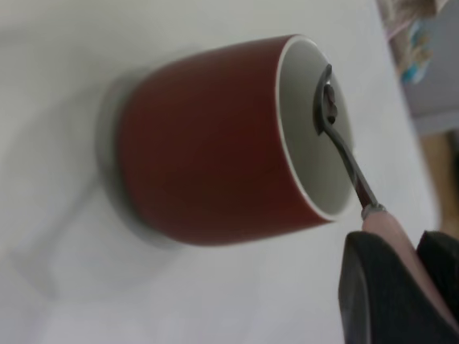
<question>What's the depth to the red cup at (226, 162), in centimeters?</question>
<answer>Along the camera's viewing axis, the red cup at (226, 162) is 18.9 centimeters out.</answer>
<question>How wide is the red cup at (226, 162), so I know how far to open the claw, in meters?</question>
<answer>The breadth of the red cup at (226, 162) is about 0.091 meters.</answer>
